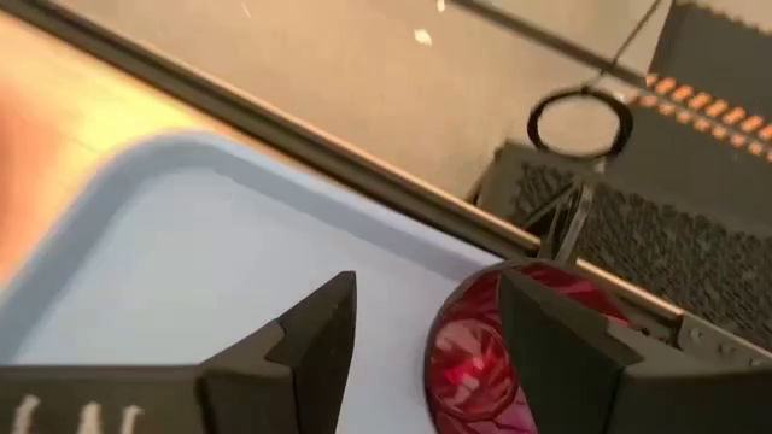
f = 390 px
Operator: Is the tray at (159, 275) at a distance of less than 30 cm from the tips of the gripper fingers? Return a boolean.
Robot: true
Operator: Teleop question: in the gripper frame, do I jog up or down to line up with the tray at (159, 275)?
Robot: down
